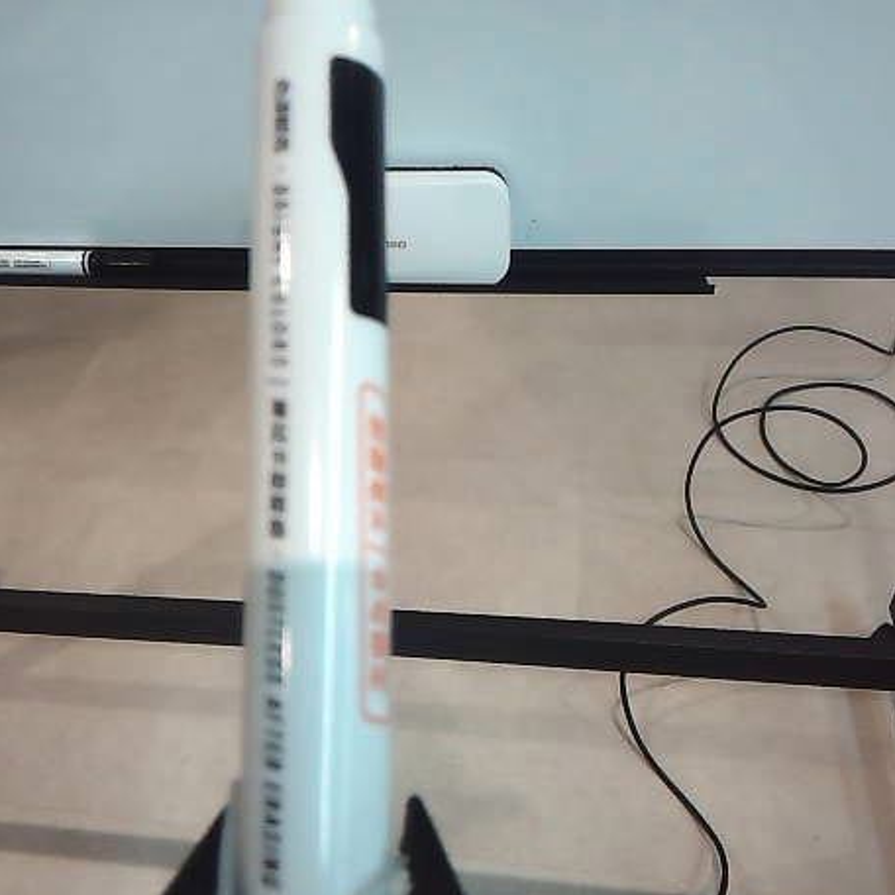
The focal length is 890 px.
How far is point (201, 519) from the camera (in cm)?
136.1
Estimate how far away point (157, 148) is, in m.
0.490
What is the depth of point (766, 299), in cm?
164.2
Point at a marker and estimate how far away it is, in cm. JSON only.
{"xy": [311, 829], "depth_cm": 7.9}
